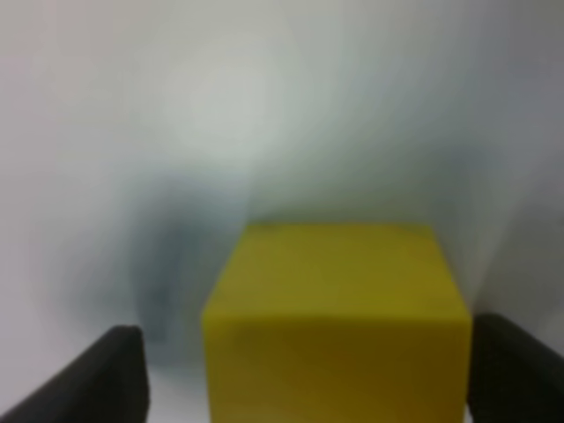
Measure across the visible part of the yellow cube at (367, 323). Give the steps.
Physical size ≈ 4.3 cm
Opposite edges: (203, 323), (471, 323)
Size in the image = 471 - 203 = 268 px
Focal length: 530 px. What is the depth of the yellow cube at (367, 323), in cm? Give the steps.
Depth = focal length × physical size / size in the image = 530 × 4.3 / 268 = 8.5 cm
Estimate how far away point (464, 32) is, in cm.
10.0
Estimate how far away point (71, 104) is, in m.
0.114
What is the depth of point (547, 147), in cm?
10.5
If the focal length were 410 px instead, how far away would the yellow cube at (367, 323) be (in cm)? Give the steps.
Depth = focal length × physical size / size in the image = 410 × 4.3 / 268 = 6.6 cm
